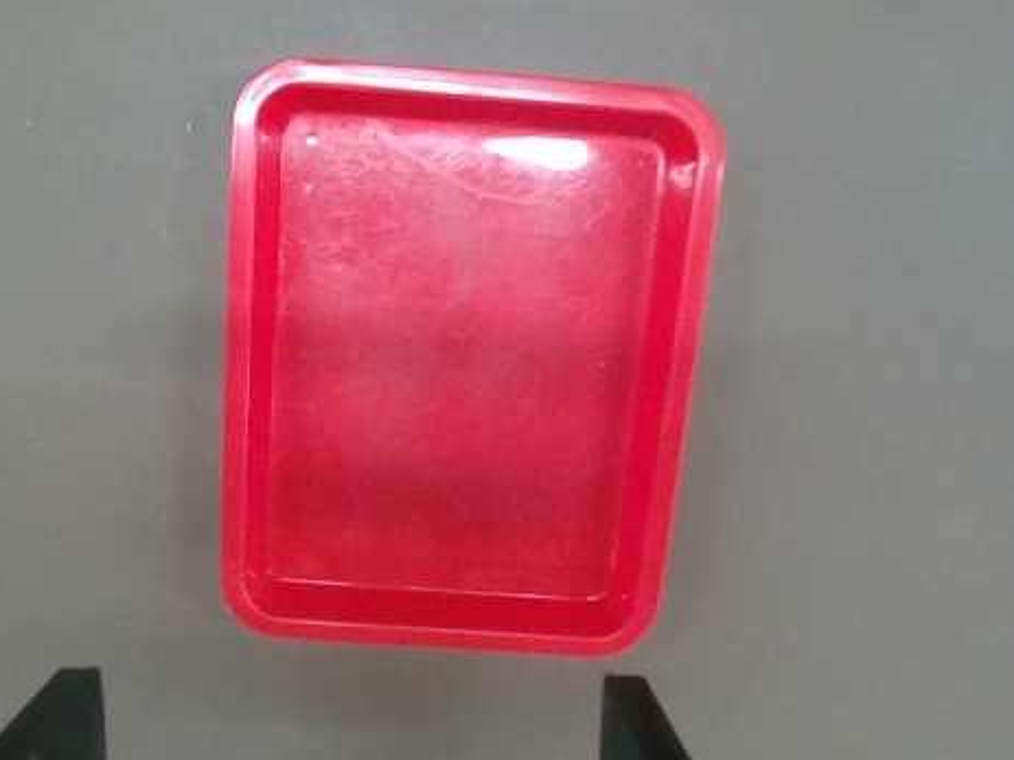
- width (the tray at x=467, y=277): 26 centimeters.
